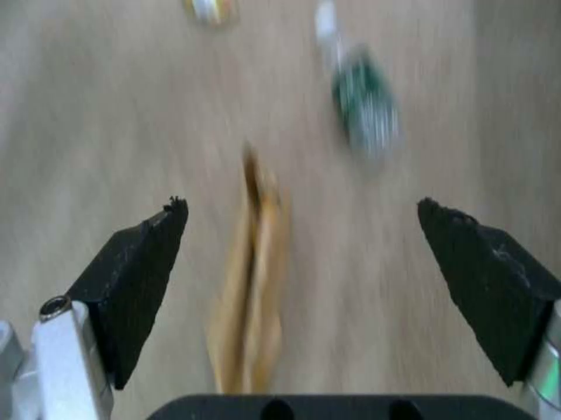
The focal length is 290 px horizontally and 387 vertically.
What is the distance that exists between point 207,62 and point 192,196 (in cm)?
14.5

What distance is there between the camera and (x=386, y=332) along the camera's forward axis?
0.283 meters

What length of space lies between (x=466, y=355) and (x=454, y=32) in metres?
0.292

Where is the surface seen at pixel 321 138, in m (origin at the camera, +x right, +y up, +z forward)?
(0.048, 0.064, 0.343)

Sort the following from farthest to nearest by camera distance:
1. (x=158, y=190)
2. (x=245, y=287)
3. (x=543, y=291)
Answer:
(x=158, y=190), (x=245, y=287), (x=543, y=291)

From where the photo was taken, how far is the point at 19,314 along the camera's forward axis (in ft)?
1.059

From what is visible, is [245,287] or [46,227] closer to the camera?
[245,287]

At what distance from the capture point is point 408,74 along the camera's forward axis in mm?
353

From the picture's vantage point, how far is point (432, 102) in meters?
0.340

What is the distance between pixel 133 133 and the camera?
1.205 ft

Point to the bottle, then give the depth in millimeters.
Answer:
(362,111), 317 millimeters

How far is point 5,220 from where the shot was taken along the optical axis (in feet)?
1.163

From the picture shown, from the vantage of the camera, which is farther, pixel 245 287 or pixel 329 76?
pixel 329 76

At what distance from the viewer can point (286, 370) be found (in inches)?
11.14

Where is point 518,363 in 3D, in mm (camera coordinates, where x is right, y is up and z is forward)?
(62, -30, 75)

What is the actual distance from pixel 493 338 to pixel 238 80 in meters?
0.349

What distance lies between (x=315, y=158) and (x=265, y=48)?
0.139 m

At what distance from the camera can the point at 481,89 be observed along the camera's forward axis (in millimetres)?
339

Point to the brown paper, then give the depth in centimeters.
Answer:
[252, 286], 27.1 centimeters
